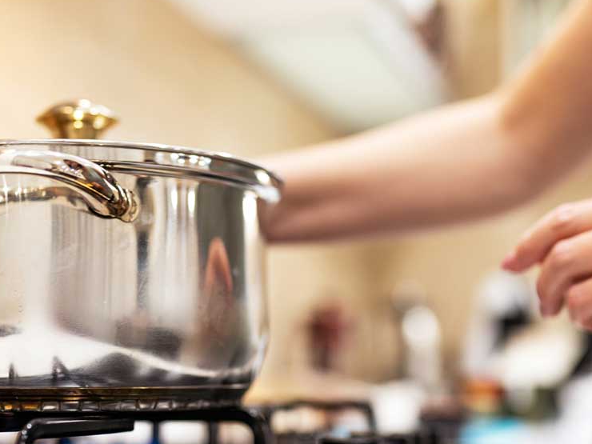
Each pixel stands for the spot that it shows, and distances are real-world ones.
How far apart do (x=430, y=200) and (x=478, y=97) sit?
78.9 inches

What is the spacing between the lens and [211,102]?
5.42ft

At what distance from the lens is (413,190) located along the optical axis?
2.49ft

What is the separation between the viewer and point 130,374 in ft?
1.39

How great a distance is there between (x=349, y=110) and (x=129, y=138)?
99 centimetres

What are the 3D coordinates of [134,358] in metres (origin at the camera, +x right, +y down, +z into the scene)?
(-0.08, 0.06, 0.43)

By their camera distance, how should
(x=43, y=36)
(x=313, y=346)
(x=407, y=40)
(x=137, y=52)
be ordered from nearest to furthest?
1. (x=43, y=36)
2. (x=137, y=52)
3. (x=407, y=40)
4. (x=313, y=346)

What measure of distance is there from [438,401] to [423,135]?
3.70 feet

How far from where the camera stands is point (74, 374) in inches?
16.3

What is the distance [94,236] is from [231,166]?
86 millimetres

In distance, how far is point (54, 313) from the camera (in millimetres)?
413

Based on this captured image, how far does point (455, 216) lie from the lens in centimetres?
78

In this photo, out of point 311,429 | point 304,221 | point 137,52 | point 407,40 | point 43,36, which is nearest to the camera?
point 304,221

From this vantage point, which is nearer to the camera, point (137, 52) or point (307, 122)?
point (137, 52)

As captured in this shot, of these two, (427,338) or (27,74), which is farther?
(427,338)

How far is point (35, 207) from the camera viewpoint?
0.42 metres

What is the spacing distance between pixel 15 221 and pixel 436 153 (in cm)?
42

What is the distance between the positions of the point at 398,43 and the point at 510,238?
1119mm

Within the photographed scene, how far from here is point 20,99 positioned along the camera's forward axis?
1.11 m

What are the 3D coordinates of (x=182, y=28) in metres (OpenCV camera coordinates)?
(-0.19, -0.32, 1.53)

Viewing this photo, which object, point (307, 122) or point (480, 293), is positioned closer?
point (307, 122)

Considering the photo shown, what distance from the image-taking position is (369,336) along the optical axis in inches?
106

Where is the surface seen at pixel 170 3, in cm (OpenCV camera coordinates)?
(-20, -35, 148)
